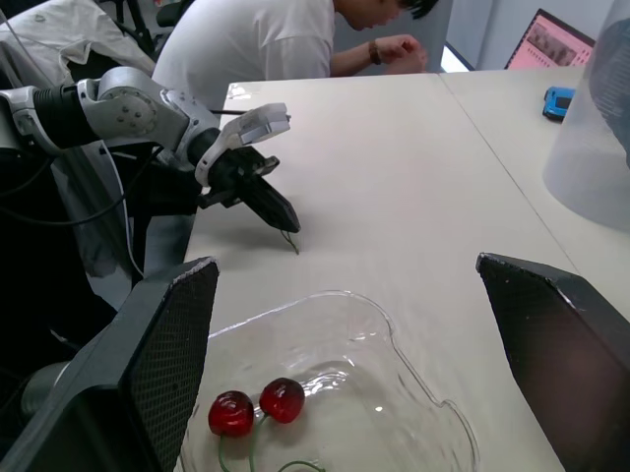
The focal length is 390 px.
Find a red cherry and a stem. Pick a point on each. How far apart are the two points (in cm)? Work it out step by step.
Red cherry: pixel (230, 417), depth ≈ 25.8 cm
Stem: pixel (257, 428), depth ≈ 27.5 cm
Offset across the image ≈ 2.2 cm
Depth offset = 27.5 − 25.8 = 1.7 cm
Distance = √(offset across the image² + depth offset²) = √(2.2² + 1.7²) = 2.8 cm
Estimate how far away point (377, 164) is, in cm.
50.5
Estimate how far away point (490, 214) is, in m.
0.432
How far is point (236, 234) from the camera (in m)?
0.417
